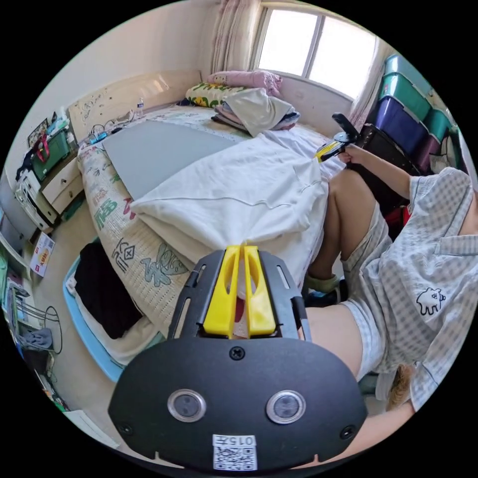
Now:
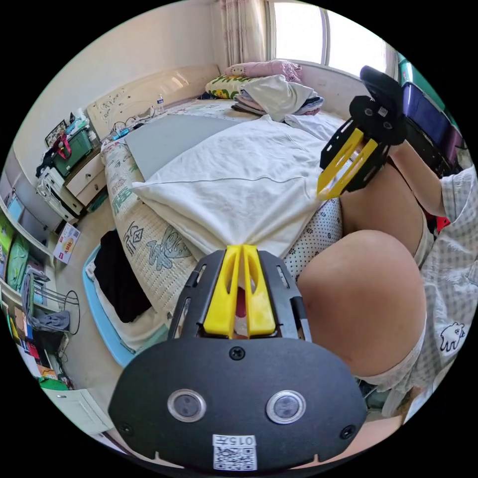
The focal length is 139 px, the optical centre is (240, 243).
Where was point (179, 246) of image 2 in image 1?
[175, 263]
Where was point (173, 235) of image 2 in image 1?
[167, 252]
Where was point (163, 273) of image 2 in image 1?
[162, 289]
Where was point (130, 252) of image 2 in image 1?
[122, 269]
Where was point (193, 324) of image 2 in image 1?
on the gripper
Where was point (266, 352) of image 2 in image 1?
on the gripper
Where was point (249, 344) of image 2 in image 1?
on the gripper
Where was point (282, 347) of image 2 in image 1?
on the gripper
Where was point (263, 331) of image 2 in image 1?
on the gripper
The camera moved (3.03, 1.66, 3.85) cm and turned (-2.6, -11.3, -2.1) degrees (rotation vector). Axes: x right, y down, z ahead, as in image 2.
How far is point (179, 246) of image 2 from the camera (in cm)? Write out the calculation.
Match in image 1: (175, 263)
Lens distortion: too large to triangulate
Depth by eye ≈ 22.2 cm
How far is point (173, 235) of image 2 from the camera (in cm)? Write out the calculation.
Match in image 1: (167, 252)
Lens distortion: too large to triangulate
Depth by eye ≈ 23.3 cm
